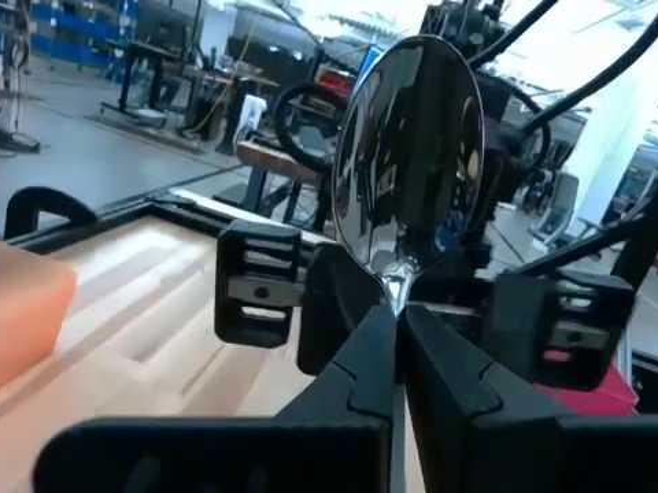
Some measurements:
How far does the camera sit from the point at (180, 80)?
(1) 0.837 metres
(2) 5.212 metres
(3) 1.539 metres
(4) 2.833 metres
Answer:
(2)
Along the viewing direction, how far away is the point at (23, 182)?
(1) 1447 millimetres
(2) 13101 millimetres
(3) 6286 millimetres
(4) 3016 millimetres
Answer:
(4)
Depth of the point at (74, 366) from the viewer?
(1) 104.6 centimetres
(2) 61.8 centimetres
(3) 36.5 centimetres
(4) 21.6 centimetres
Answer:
(3)
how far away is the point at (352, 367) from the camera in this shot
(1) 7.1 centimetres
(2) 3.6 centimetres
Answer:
(1)
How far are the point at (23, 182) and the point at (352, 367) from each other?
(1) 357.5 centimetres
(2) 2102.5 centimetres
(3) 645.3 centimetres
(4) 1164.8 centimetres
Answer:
(1)
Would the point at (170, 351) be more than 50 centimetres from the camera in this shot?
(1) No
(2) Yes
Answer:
(1)
